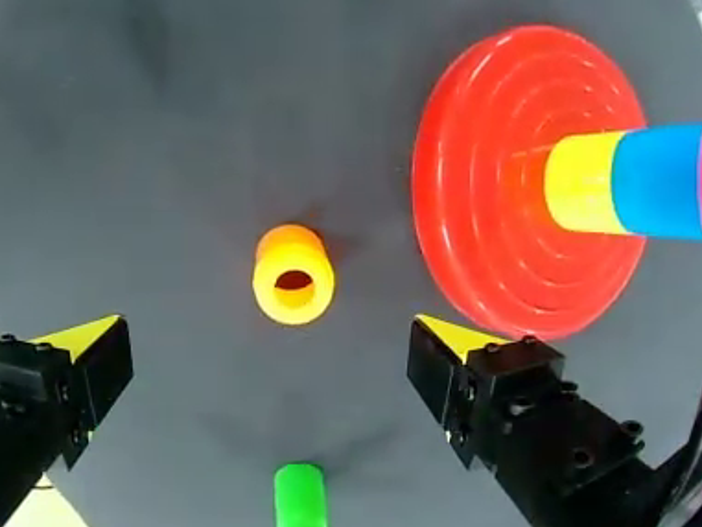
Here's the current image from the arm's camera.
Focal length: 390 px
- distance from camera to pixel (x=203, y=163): 16 centimetres
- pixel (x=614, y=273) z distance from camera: 19 centimetres
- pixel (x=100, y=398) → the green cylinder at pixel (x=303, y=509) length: 14 centimetres
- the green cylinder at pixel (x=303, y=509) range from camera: 17 centimetres
